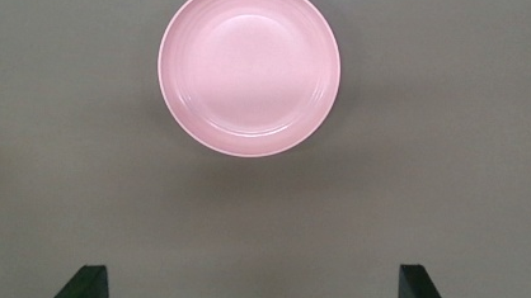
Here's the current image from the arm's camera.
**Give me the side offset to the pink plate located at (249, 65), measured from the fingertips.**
1.2 in left

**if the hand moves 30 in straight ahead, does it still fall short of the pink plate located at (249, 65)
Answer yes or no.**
no

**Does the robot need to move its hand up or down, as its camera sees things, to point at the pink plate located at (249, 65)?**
up

